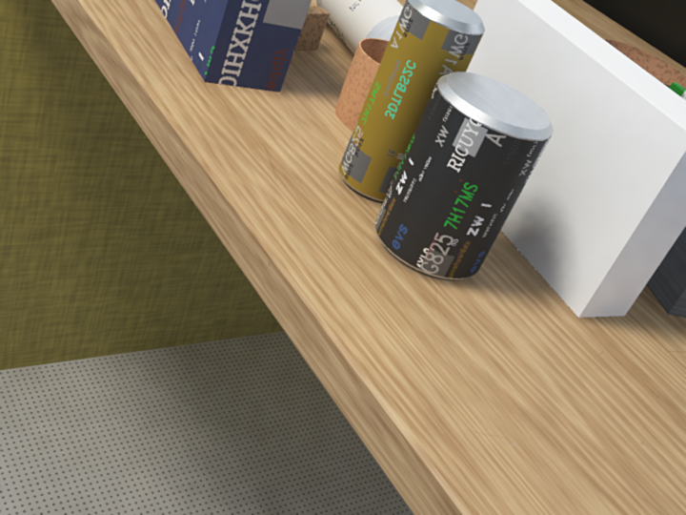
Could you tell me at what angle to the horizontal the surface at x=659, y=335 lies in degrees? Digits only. 0
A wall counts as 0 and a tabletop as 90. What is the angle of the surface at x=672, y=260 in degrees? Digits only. 0
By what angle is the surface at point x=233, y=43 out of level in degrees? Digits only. 90
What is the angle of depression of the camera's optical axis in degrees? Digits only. 31
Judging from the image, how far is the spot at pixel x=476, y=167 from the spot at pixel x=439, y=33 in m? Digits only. 0.09
